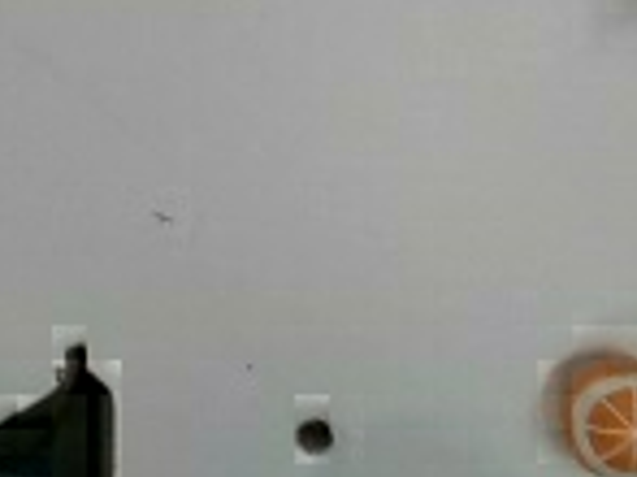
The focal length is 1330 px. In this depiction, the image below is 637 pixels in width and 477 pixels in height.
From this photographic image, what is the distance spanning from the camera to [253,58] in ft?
1.964

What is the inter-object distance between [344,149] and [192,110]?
0.230ft

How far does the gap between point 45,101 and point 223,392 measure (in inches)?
5.93

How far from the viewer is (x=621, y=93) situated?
62.2cm

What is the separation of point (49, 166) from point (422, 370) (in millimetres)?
189

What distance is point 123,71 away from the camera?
1.933 feet

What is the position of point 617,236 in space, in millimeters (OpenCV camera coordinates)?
(133, -1, 620)

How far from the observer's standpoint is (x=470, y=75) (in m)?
0.612

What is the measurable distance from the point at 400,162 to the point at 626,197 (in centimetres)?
10.3

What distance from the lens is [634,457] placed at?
0.594 metres

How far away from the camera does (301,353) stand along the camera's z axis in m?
0.597

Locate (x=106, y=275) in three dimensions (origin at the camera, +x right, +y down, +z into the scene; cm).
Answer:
(-9.3, 1.7, 58.5)

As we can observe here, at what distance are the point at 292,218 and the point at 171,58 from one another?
9.0cm

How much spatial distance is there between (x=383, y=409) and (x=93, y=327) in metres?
0.133

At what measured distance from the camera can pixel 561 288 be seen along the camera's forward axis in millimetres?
615

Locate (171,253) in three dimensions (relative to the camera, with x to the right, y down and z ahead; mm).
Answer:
(-65, 7, 590)

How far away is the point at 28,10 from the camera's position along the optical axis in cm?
57.7

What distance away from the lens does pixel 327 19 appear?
1.962 feet
